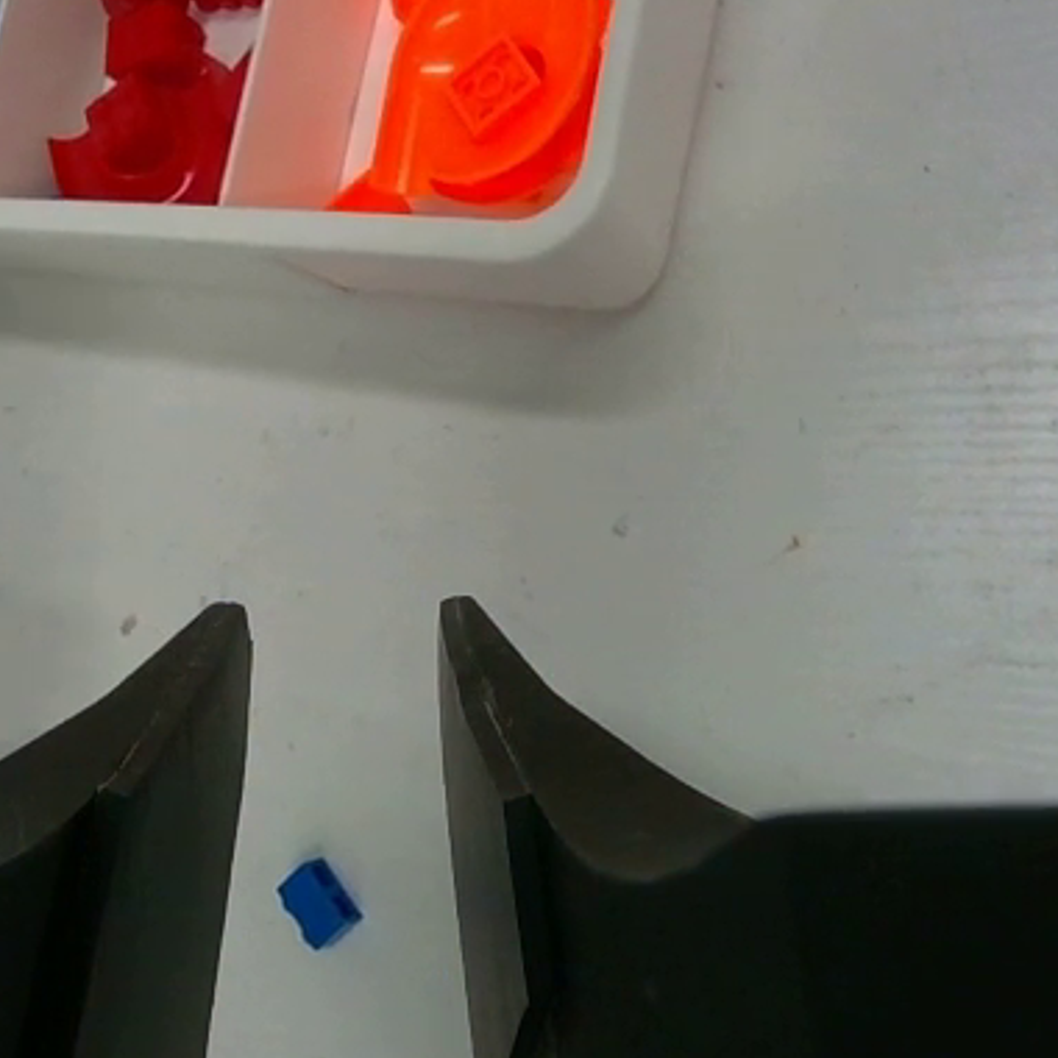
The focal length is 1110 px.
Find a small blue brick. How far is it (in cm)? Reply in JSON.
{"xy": [310, 892], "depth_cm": 23.3}
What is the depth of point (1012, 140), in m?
0.189
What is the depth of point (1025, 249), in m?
0.186
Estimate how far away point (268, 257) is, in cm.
20.5
